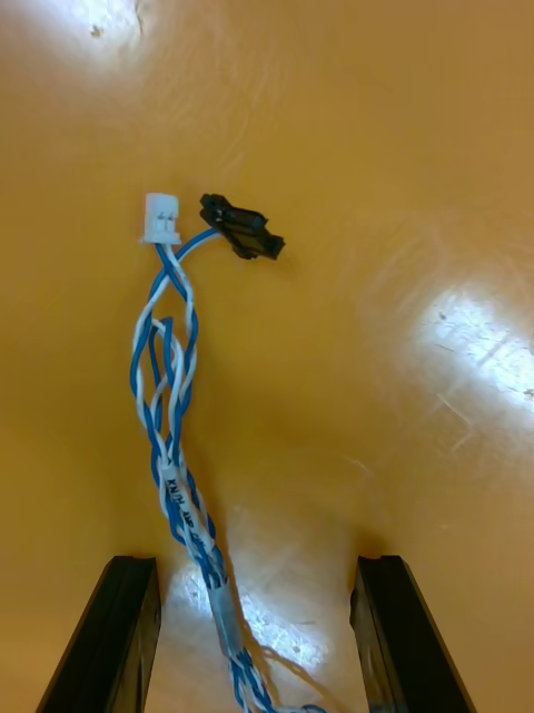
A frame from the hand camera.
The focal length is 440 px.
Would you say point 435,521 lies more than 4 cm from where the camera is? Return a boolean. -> True
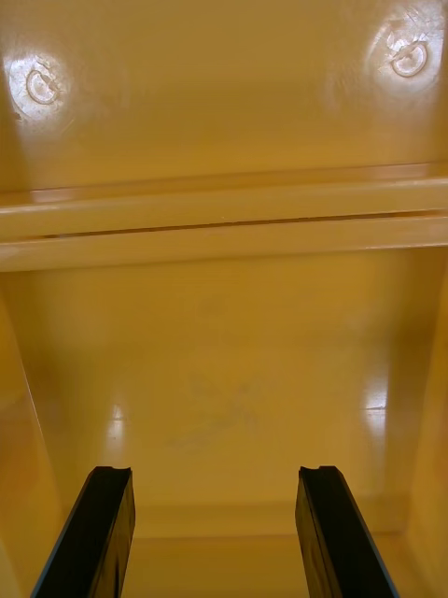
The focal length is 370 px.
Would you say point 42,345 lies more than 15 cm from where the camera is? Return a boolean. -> True
